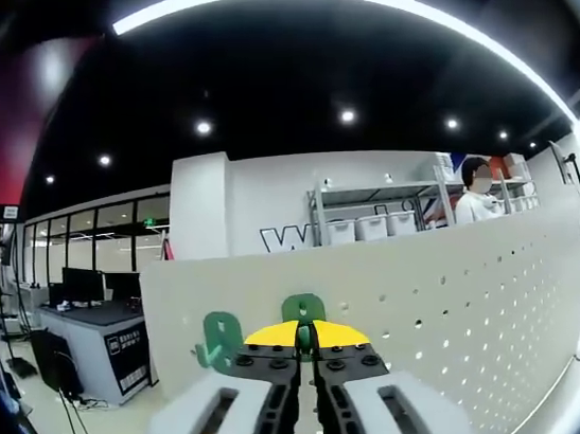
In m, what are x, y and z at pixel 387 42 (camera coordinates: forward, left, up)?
(1.600, -0.962, 1.782)

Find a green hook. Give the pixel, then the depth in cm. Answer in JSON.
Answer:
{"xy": [304, 312], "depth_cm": 12.3}

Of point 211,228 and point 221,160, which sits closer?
point 211,228

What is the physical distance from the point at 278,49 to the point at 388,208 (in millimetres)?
2295

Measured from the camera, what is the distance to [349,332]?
89mm

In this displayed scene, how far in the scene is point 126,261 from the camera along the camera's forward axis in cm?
285.8

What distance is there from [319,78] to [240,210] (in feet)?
5.878

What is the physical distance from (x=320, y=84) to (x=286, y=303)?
259.9cm

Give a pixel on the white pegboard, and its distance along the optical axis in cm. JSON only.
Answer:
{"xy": [434, 317], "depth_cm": 12.4}

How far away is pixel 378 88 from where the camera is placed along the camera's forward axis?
2205 mm

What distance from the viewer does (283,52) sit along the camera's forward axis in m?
1.784

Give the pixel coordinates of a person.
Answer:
(477,196)

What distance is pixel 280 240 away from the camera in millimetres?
2585

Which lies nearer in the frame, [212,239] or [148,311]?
[148,311]

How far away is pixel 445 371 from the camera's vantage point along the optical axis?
0.112m

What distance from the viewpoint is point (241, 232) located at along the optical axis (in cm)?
260.0

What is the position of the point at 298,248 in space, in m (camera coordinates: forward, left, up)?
(2.571, -0.097, -0.361)

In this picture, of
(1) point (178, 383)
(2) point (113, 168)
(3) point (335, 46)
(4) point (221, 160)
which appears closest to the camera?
(1) point (178, 383)

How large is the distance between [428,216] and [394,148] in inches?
46.63

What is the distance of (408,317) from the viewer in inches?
4.90
